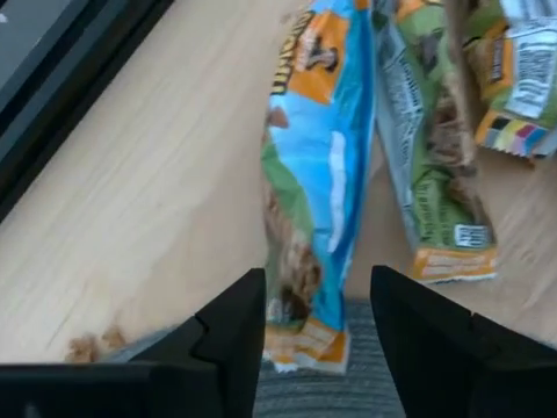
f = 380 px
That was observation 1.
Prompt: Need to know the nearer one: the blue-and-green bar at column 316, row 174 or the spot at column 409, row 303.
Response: spot at column 409, row 303

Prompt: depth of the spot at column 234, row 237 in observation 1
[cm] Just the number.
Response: 15.6

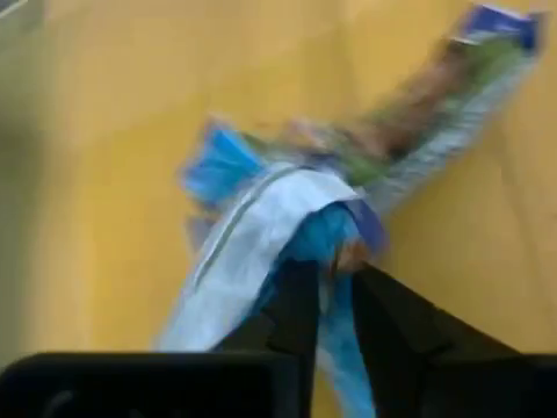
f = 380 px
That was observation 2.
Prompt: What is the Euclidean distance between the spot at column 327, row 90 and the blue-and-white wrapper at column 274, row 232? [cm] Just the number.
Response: 7.9

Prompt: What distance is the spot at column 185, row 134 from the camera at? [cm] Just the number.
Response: 17.8

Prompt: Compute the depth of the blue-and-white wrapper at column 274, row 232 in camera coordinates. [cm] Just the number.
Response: 10.2

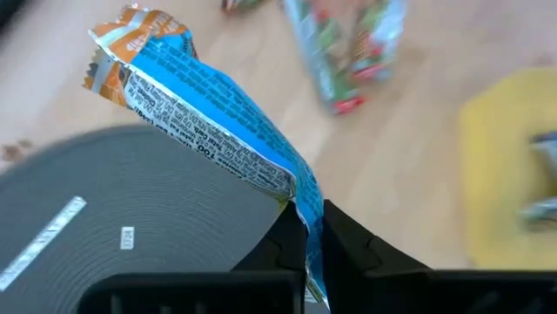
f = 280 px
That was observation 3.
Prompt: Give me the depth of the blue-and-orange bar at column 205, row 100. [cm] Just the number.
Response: 8.2

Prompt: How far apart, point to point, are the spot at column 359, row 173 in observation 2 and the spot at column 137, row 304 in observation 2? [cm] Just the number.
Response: 11.7

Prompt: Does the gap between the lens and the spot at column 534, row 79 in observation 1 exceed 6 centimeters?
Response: Yep

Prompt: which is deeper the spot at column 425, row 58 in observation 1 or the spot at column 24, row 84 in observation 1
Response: spot at column 24, row 84 in observation 1

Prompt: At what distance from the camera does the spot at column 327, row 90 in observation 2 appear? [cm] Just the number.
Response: 15.4

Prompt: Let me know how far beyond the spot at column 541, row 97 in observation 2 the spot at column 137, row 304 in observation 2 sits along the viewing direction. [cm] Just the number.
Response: 4.8

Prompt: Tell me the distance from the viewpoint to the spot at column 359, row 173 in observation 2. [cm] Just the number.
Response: 11.3

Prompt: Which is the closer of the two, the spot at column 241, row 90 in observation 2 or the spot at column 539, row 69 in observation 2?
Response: spot at column 539, row 69 in observation 2

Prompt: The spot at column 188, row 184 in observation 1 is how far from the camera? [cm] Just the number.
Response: 16.3

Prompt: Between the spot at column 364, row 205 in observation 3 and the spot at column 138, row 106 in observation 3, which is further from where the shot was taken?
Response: spot at column 364, row 205 in observation 3

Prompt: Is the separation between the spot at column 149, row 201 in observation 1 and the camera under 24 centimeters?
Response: Yep

